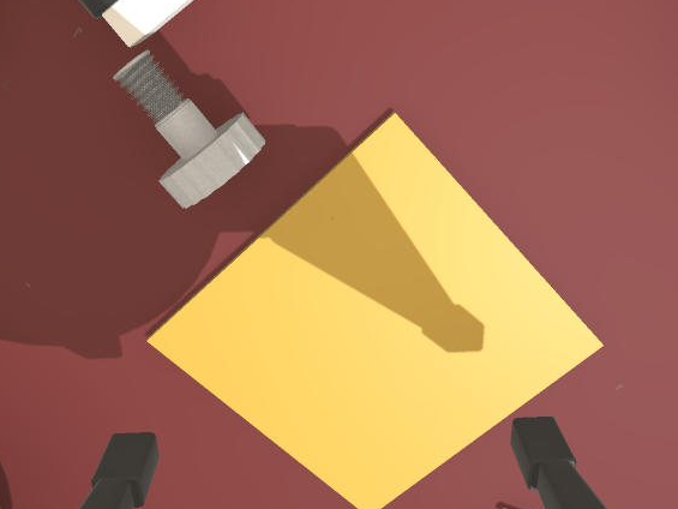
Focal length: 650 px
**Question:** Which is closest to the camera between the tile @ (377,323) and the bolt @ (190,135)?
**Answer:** The bolt.

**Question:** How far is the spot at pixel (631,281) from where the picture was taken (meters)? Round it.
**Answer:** 0.17 m.

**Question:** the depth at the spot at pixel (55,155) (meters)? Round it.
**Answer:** 0.16 m.

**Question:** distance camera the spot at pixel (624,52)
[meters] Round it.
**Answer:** 0.15 m.

